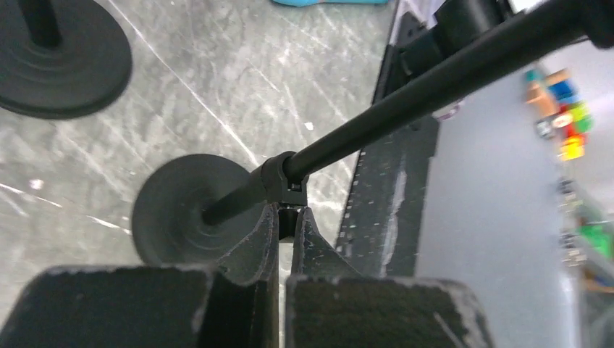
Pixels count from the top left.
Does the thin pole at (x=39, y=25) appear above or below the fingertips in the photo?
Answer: Above.
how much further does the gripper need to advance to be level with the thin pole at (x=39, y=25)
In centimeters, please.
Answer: 12.5cm.
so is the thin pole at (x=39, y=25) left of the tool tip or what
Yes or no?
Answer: Yes.
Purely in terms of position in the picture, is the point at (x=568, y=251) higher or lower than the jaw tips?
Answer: Lower.
